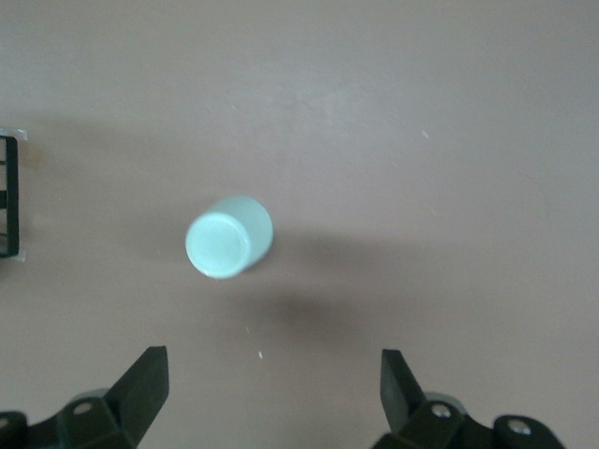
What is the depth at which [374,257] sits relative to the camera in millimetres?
388

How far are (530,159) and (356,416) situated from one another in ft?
1.112

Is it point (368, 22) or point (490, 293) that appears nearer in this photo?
point (368, 22)

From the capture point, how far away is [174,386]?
41.9cm

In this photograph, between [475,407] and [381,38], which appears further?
[475,407]

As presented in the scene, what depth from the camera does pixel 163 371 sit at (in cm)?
14.7

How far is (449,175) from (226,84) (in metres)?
0.247

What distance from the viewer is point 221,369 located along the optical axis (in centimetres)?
41.3

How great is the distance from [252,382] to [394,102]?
0.343 m

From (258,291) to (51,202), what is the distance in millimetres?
245

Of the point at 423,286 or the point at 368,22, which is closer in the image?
the point at 368,22

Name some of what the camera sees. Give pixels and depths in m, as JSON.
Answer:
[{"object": "mint-green cup", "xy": [228, 237], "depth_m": 0.302}]

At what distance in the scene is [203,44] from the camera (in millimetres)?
361

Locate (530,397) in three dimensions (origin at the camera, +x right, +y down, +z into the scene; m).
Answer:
(0.258, 0.194, 0.405)

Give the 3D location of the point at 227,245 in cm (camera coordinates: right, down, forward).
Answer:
(-6.2, 1.6, 30.3)

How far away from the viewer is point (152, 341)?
41.1 cm

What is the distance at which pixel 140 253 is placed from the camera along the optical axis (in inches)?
15.59

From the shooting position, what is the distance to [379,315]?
15.63 inches
